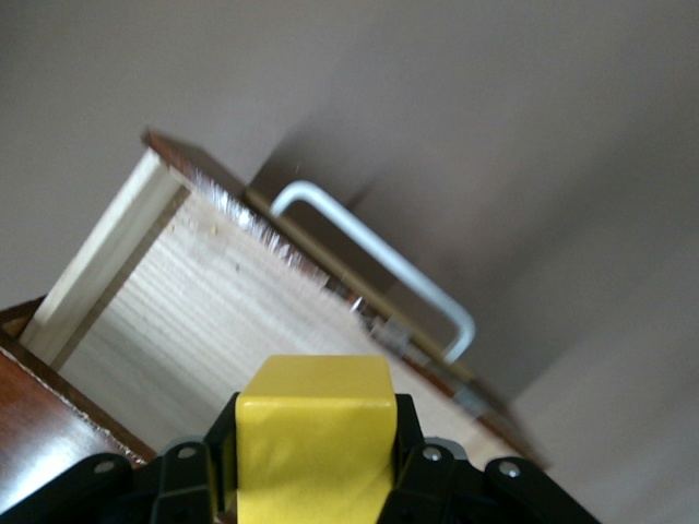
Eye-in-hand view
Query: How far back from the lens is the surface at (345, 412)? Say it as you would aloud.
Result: one hundred thirty-two millimetres
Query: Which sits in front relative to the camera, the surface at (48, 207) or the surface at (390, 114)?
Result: the surface at (390, 114)
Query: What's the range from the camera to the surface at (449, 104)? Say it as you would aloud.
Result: three hundred ninety-seven millimetres
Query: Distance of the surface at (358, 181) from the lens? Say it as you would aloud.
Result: four hundred twenty-two millimetres
